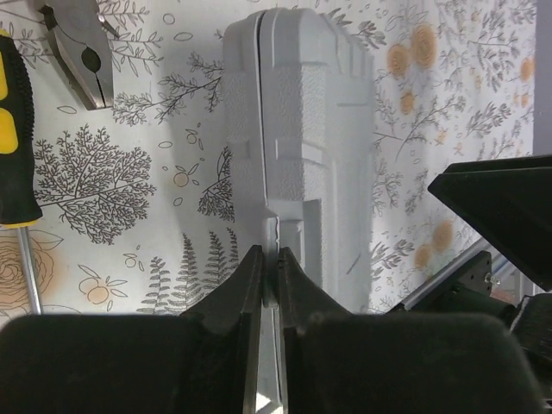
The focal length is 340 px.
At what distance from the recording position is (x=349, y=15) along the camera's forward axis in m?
0.258

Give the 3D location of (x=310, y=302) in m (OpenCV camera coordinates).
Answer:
(0.008, 0.023, 0.085)

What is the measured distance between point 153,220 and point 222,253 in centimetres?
5.2

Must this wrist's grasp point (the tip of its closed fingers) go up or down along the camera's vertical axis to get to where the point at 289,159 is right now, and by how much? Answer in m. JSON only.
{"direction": "up", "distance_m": 0.040}

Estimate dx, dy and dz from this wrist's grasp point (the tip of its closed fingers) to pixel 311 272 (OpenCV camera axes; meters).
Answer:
(0.019, 0.010, 0.005)

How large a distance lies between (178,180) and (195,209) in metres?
0.021

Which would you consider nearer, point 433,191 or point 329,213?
point 329,213

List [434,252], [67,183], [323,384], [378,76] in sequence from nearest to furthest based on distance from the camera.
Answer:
[323,384], [67,183], [378,76], [434,252]

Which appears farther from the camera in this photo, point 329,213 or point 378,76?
point 378,76

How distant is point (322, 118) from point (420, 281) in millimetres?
294

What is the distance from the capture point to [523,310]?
12.79 inches

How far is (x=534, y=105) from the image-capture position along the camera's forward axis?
464mm

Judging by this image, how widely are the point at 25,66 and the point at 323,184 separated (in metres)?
0.139

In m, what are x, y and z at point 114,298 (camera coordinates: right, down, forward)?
(-0.096, 0.051, 0.195)

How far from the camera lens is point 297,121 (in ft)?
0.436

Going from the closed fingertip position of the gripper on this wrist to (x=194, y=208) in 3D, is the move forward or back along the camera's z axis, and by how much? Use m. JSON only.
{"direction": "forward", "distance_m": 0.064}

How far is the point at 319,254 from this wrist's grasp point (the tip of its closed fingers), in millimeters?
23

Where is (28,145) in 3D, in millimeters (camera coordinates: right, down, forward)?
(-111, -29, 148)

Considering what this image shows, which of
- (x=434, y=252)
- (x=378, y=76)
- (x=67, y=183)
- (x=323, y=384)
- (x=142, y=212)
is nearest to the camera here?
(x=323, y=384)

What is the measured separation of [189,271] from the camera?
8.57 inches

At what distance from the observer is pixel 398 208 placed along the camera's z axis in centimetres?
32.8

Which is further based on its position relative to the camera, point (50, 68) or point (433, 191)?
point (433, 191)

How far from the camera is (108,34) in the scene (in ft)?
0.566

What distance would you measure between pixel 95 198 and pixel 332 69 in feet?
0.457

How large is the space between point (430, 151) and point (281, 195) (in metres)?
0.261

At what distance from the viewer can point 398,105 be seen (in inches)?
12.04

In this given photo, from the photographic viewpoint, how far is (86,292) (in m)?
0.186
